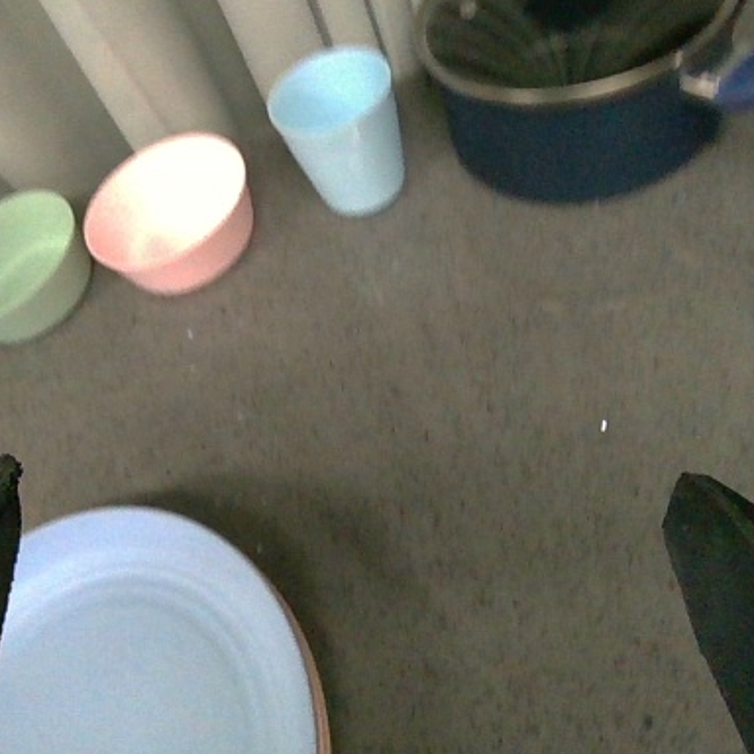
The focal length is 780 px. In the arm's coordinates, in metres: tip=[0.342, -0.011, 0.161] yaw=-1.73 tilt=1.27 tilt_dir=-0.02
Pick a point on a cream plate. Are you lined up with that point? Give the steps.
Cream plate: at (154, 662)
Where the gripper would land, going straight down: below the image
Gap right in the image ≈ -0.163 m
Gap up in the image ≈ 0.065 m
Image right, in the arm's axes = (cos(yaw), sin(yaw)) = (cos(-1.73), sin(-1.73)) = (-0.159, -0.987)
Image up, in the arm's axes = (-sin(yaw), cos(yaw)) = (0.987, -0.159)
Move = gap right · image right + gap up · image up = -0.163 · (-0.159, -0.987) + 0.065 · (0.987, -0.159) = (0.090, 0.151) m
New position = tip + move = (0.342, -0.011) + (0.090, 0.151) = (0.432, 0.140) m
Distance to move = √(0.090² + 0.151²) = 0.176 m
Lined up (within 0.02 m)? 0.176 ≥ 0.02, so no
